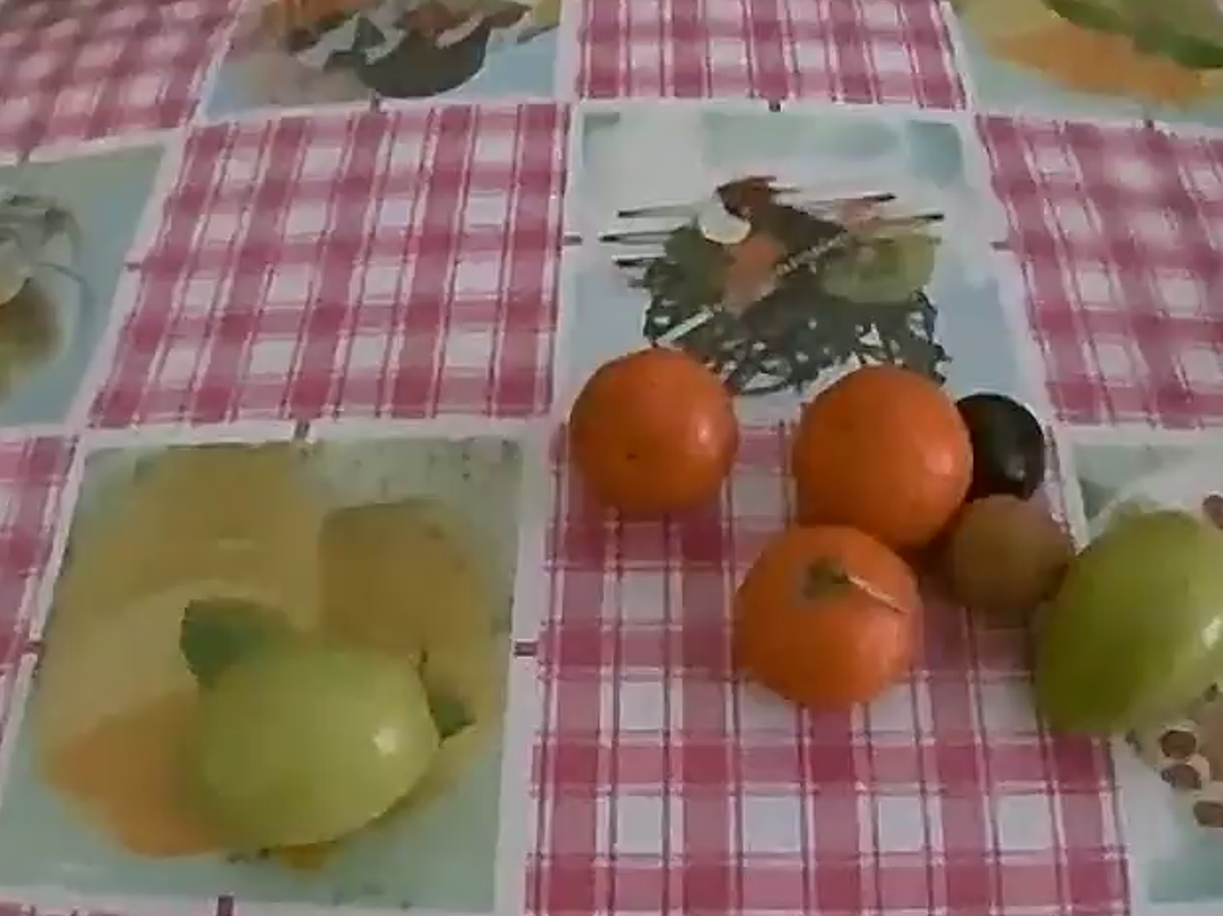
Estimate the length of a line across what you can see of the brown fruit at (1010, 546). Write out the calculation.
True span ≈ 2.6 cm
Endpoints: (969, 608), (1037, 506)
Span in pixels = √((1037 − 969)² + (608 − 506)²) = 123 px
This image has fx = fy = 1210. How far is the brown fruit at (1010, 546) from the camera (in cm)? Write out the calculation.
Depth = focal length × true span / span in pixels = 1210 × 2.6 / 123 = 25.6 cm
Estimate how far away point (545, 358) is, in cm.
29.9
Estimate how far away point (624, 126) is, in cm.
34.0
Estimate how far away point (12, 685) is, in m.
0.263
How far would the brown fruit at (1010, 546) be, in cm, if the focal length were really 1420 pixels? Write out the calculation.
Depth = focal length × true span / span in pixels = 1420 × 2.6 / 123 = 30.0 cm
